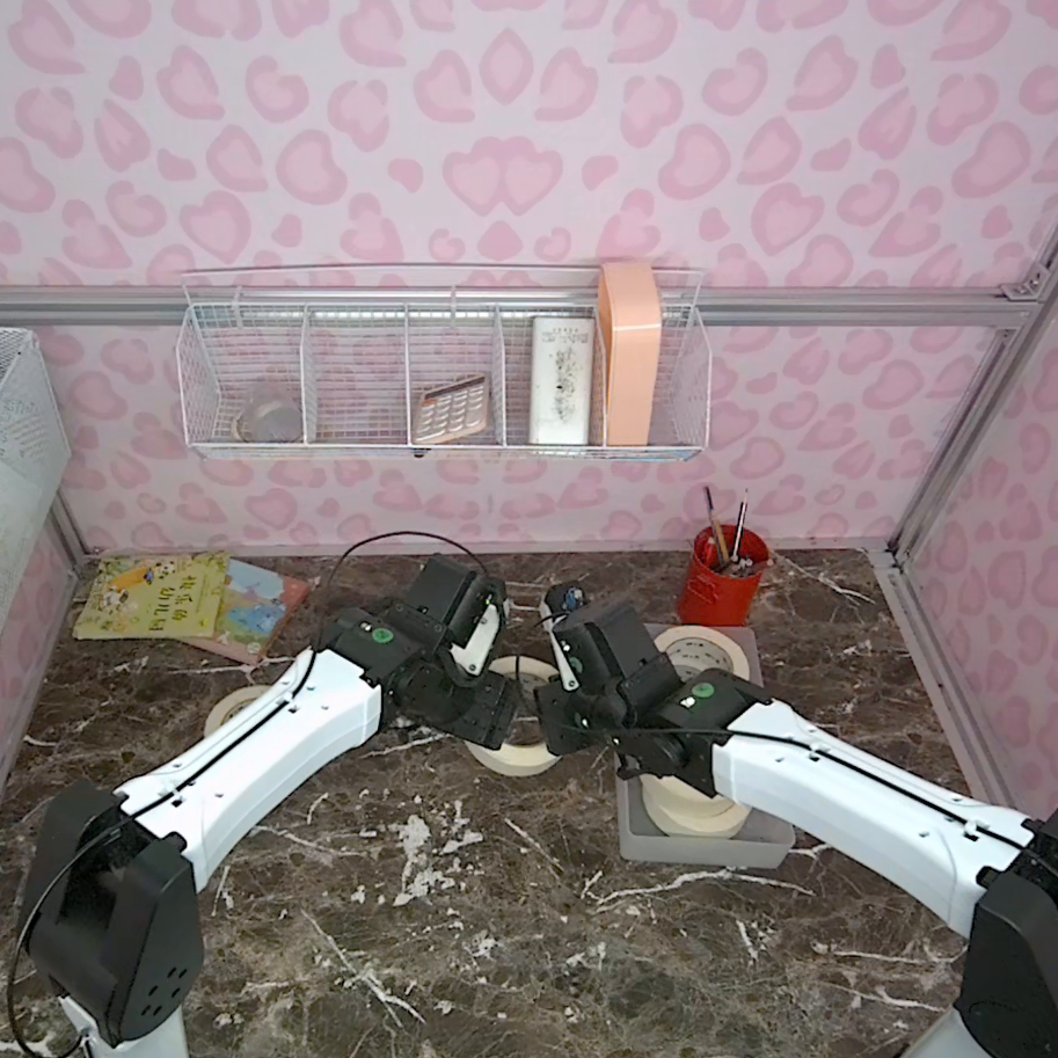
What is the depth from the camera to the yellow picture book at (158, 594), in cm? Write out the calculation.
Physical size ≈ 20.2 cm
Edges: (86, 594), (230, 594)
Size in the image = 230 − 86 = 144 px
Focal length ≈ 870 px
Depth = focal length × physical size / size in the image = 870 × 20.2 / 144 = 122.0 cm
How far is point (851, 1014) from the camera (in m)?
0.84
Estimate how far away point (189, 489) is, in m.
1.20
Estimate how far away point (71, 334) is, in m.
1.03
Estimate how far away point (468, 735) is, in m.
0.77
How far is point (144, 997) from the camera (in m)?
0.47
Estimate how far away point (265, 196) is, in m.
0.91
